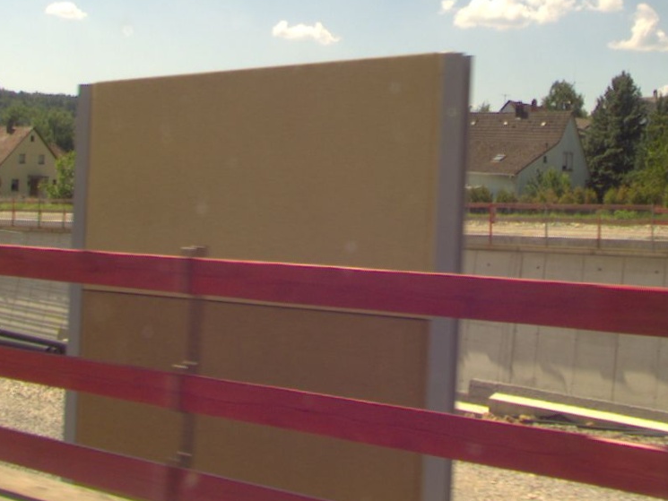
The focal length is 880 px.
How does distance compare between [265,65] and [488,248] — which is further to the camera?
[488,248]

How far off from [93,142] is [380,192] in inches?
162

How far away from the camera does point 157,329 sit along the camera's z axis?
1037cm

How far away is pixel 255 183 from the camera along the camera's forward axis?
9547mm

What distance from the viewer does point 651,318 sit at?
28333mm

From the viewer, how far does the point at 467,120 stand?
334 inches

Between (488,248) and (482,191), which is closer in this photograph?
(488,248)

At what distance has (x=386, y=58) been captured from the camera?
8.62 m

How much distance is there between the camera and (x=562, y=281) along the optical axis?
1175 inches

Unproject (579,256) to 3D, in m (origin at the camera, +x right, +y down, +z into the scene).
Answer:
(8.22, 0.16, 29.69)

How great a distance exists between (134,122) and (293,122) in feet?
7.53

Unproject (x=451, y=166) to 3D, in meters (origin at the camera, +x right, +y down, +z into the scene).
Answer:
(1.12, -0.78, 8.37)

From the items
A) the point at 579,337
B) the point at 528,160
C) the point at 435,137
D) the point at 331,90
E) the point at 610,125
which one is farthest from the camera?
the point at 610,125

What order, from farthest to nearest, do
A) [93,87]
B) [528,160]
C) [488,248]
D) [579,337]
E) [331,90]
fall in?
[528,160]
[488,248]
[579,337]
[93,87]
[331,90]

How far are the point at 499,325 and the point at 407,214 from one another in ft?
75.0

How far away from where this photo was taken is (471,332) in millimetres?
31164

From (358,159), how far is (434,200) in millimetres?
924

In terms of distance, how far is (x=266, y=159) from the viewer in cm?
947

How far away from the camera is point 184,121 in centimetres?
1003

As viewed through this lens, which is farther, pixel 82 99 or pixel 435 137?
pixel 82 99

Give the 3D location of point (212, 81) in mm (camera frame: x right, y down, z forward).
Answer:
(-1378, -1843, 9802)

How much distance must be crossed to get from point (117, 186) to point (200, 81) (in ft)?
5.75

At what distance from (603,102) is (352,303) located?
71.0m
